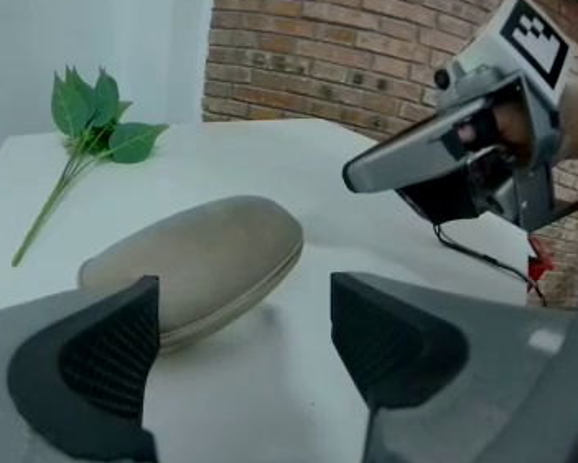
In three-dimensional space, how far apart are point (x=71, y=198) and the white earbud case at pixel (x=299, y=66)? I'd need a view that shows the white earbud case, and this one doesn't.
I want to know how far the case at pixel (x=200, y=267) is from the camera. 0.131 meters
